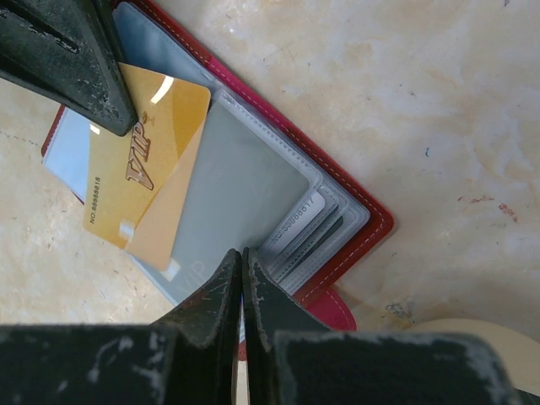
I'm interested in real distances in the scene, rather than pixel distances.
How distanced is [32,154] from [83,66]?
0.313ft

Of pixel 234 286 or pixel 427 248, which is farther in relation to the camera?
pixel 427 248

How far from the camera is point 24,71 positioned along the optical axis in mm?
138

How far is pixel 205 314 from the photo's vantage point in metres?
0.081

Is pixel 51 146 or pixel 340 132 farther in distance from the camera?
pixel 51 146

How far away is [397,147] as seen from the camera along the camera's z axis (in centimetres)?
14.0

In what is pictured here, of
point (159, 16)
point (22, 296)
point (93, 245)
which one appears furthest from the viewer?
point (22, 296)

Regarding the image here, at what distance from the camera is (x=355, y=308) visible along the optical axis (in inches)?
6.26

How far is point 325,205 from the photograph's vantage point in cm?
13.6

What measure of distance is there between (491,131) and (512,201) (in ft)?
0.085

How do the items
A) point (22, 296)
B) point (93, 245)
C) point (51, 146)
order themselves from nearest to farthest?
point (51, 146)
point (93, 245)
point (22, 296)

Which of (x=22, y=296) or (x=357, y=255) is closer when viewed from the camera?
(x=357, y=255)

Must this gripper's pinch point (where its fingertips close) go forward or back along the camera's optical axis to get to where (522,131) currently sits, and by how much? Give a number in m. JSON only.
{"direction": "back", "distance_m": 0.022}

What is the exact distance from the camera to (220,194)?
15.0 cm

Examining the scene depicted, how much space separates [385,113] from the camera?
0.139 m

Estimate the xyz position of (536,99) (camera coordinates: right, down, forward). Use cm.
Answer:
(8.8, -3.4, 12.4)

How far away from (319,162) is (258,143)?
26 millimetres

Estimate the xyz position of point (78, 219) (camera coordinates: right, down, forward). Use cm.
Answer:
(-10.9, 1.0, 20.1)

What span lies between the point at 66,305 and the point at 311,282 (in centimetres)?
16.1

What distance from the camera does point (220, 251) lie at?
15.5cm

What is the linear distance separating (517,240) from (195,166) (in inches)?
4.91

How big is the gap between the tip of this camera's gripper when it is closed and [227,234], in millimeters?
11

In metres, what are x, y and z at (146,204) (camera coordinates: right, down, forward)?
(-0.057, 0.001, 0.164)

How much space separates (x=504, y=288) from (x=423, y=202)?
0.043m

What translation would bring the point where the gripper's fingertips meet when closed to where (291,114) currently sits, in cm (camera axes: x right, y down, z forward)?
(2.0, -5.8, 0.2)

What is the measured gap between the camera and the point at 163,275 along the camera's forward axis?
6.60 inches

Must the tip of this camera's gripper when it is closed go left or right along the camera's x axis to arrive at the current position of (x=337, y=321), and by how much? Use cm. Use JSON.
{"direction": "right", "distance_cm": 4.0}
